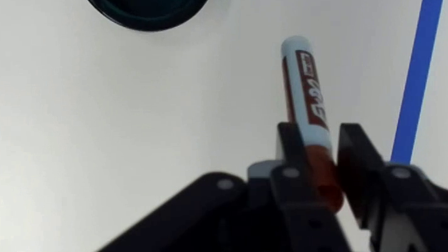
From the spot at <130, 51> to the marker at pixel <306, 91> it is 26.4 centimeters.
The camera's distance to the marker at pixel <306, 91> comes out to 19.3 centimeters.
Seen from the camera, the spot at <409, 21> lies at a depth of 46.5 centimeters.
